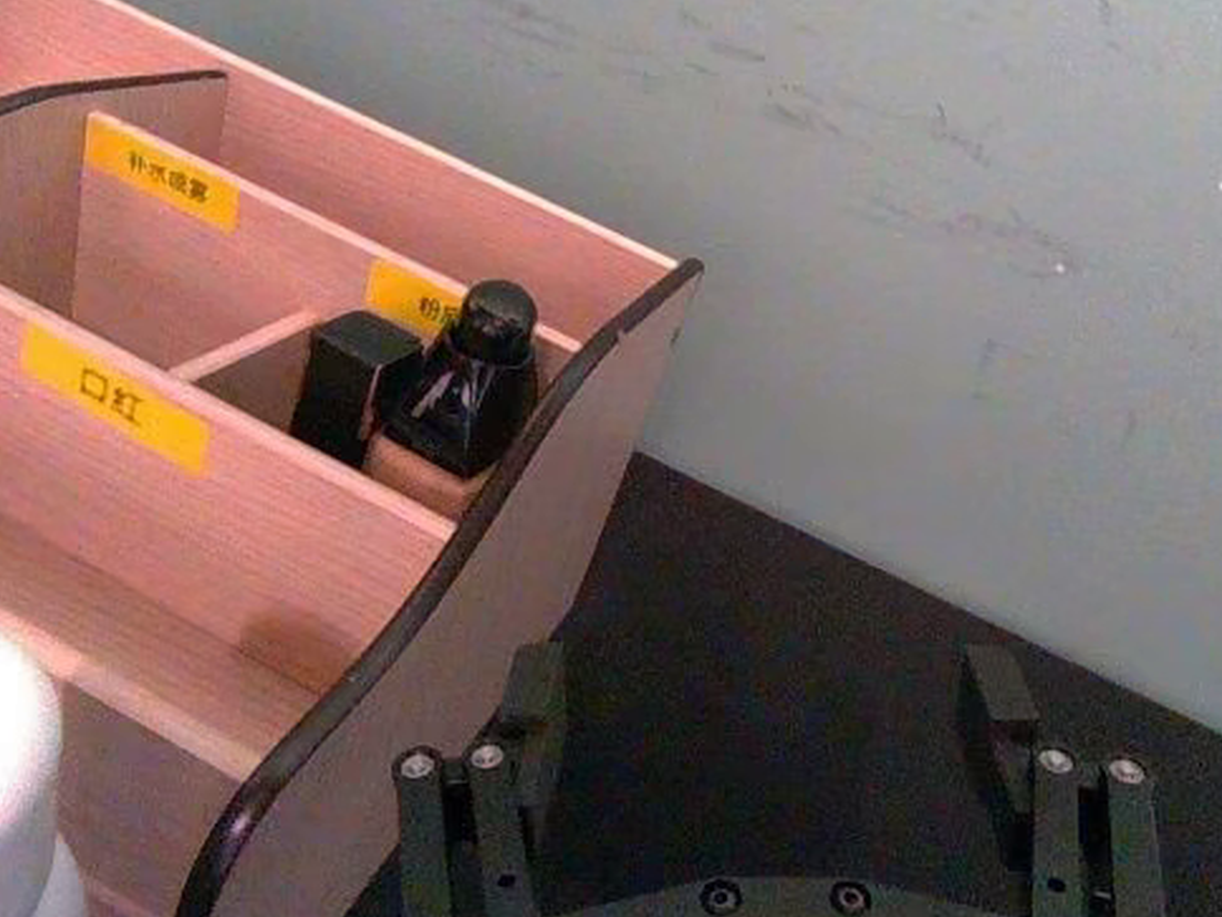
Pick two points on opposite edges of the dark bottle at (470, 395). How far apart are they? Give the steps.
Physical span ≈ 4.2 cm
Edges: (431, 461), (529, 298)
Apparent span = √((529 - 431)² + (461 - 298)²) = 190 px
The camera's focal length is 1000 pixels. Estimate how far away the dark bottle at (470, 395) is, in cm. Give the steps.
Depth = focal length · physical span / apparent span = 1000 · 4.2 / 190 = 22.1 cm
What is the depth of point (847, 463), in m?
0.44
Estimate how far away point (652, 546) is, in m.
0.40
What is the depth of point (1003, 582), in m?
0.44
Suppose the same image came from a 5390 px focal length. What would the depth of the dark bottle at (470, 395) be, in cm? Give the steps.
Depth = focal length · physical span / apparent span = 5390 · 4.2 / 190 = 119.1 cm
